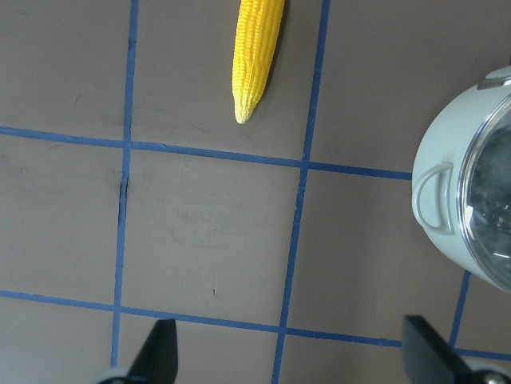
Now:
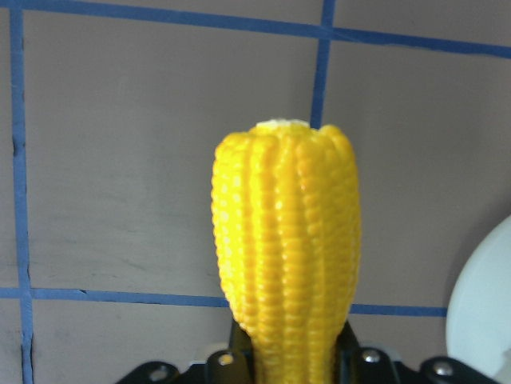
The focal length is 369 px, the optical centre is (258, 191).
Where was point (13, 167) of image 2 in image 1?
[127, 57]
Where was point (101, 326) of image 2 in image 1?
[173, 171]
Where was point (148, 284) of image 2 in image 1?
[207, 142]
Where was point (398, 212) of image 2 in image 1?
[380, 97]
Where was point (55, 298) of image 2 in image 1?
[145, 149]
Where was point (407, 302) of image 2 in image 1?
[387, 166]
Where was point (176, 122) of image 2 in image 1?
[231, 29]
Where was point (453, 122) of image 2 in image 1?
[420, 34]
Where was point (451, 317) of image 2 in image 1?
[415, 169]
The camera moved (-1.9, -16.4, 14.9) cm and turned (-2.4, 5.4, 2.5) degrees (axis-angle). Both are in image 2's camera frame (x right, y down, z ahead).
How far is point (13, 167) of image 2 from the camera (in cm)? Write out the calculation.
Same point in image 1: (127, 57)
Lens distortion: small
Corrected for the turn = (127, 57) rotated by (2.4, -5.4, -2.5) degrees = (77, 40)
Shift in y = 40 - 167 = -127 px
Pixels from centre = 40 - 191 = -151 px
Depth = (focal length × move down - pixels from centre × move ahead) / shift = (369 × (-16.4) - (-151) × 14.9) / (-127) = (-6051.6 - (-2249.9)) / (-127) = -3801.7 / (-127) = 29.9 cm
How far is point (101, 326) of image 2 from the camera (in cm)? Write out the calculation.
Same point in image 1: (173, 171)
Lens distortion: small
Corrected for the turn = (173, 171) rotated by (2.4, -5.4, -2.5) degrees = (134, 159)
Shift in y = 159 - 326 = -167 px
Pixels from centre = 159 - 191 = -32 px
Depth = (focal length × move down - pixels from centre × move ahead) / shift = (369 × (-16.4) - (-32) × 14.9) / (-167) = (-6051.6 - (-476.8)) / (-167) = -5574.8 / (-167) = 33.4 cm
